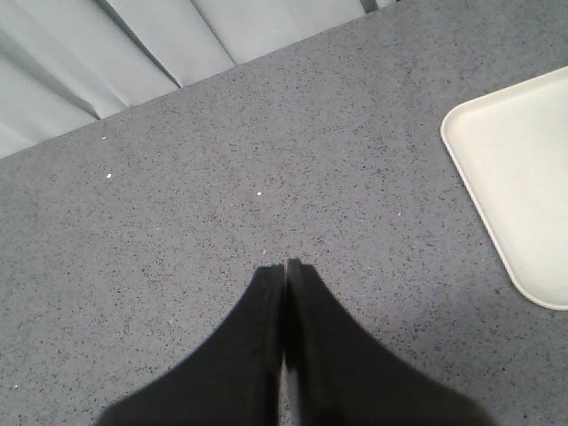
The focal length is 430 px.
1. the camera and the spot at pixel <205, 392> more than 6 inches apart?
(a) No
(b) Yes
(a)
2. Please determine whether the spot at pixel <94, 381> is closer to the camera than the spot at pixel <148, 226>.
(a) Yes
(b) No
(a)
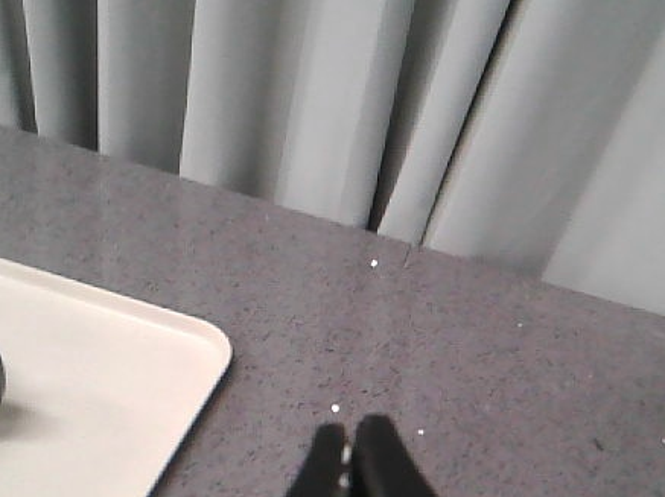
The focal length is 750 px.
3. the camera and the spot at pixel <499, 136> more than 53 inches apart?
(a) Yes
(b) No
(b)
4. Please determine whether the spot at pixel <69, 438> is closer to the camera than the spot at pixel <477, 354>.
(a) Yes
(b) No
(a)
